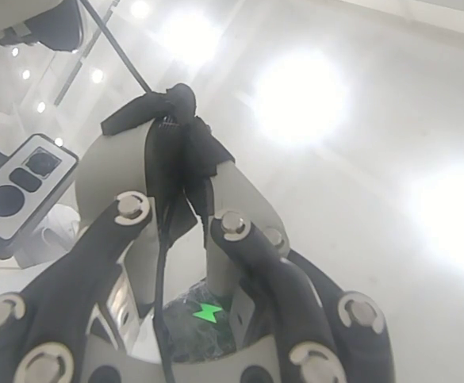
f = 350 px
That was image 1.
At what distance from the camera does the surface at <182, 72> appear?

Approx. 5.06 metres.

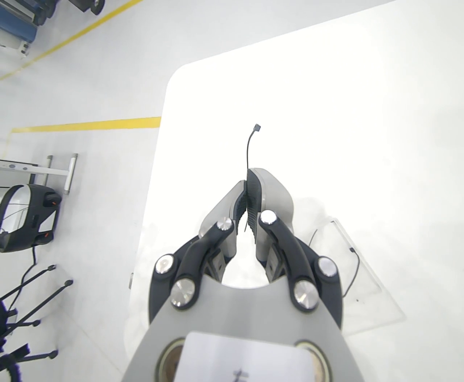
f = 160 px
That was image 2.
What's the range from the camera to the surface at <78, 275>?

Approx. 1.58 metres.

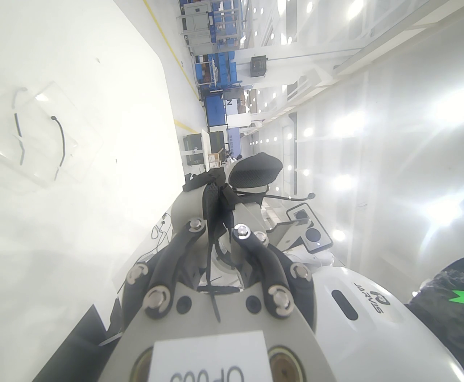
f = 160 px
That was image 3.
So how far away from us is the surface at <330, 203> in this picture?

Approx. 4.84 metres.

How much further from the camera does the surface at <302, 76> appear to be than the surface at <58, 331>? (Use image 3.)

Approx. 4.73 metres.

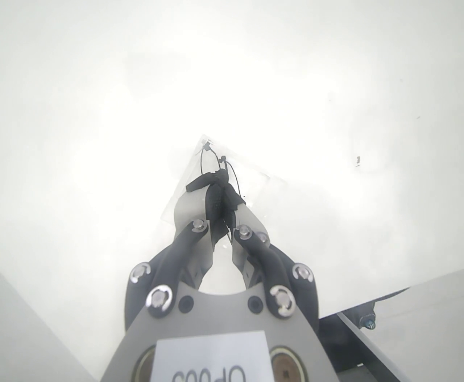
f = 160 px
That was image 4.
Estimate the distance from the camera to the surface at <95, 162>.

Approx. 0.19 metres.

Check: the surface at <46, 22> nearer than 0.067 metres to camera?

No.

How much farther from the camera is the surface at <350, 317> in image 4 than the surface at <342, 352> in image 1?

0.54 metres.

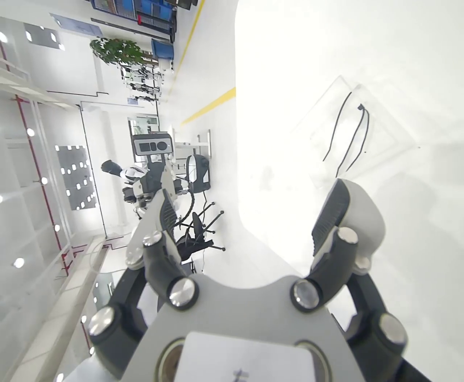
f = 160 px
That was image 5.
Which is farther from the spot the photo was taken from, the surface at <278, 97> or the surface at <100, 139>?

The surface at <100, 139>.

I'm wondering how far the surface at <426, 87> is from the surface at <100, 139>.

Approx. 7.42 metres.

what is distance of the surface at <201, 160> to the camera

Approx. 2.90 metres.

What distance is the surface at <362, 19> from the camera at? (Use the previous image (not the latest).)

Approx. 0.16 metres.

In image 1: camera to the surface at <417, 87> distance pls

Approx. 3.47 metres.

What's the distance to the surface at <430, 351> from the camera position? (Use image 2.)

Approx. 0.15 metres.

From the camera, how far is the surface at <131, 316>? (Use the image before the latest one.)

Approx. 0.06 metres.

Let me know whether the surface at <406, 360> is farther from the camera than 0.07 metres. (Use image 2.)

Yes.

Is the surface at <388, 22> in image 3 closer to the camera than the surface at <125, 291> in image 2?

No.

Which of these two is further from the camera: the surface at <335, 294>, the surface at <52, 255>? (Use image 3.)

The surface at <335, 294>.

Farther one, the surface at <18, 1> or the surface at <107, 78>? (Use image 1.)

The surface at <107, 78>.

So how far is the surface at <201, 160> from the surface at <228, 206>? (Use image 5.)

Approx. 1.06 metres.

